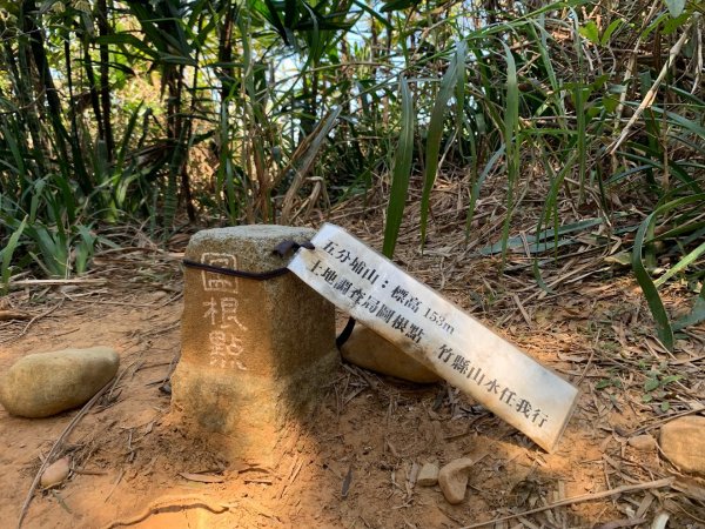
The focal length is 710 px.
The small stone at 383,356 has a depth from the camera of 89.1 cm.
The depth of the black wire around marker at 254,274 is 80.5 cm.
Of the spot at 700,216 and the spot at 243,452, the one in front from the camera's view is the spot at 243,452.
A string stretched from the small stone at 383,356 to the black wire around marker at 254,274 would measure 20.3 cm.
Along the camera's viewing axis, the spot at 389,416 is 85.1 cm out.
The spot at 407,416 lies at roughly 84.5 cm from the camera.
